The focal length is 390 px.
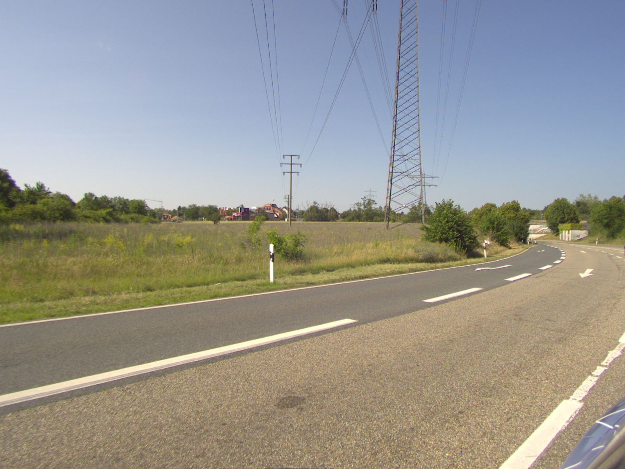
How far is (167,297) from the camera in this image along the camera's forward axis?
28.4 feet

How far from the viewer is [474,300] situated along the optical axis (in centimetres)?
873

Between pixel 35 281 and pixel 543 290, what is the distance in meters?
13.5

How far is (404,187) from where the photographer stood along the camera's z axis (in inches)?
2506

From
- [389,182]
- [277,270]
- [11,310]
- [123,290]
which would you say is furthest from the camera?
[389,182]

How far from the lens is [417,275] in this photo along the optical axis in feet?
46.0

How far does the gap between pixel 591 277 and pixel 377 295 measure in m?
9.37

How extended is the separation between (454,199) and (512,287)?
20.3 meters

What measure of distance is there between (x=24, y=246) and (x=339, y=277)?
16.2 m

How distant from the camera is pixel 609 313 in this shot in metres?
7.61

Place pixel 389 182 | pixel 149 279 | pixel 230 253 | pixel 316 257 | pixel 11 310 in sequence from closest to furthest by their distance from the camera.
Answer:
pixel 11 310 → pixel 149 279 → pixel 316 257 → pixel 230 253 → pixel 389 182

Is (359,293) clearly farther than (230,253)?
No

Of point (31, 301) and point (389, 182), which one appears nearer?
point (31, 301)

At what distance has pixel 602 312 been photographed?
762cm

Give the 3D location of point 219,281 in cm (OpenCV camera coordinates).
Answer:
(-275, 135, 1139)

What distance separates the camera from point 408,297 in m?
9.17

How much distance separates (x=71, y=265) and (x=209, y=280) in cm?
470

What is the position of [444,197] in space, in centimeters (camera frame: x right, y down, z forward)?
(1030, -279, 3062)

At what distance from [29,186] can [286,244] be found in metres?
54.7

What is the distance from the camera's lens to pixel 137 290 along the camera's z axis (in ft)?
31.7

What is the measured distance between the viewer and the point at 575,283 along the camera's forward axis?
478 inches

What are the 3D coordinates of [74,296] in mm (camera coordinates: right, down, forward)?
(-5396, 1359, 8589)

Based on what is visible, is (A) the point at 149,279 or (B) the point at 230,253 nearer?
(A) the point at 149,279
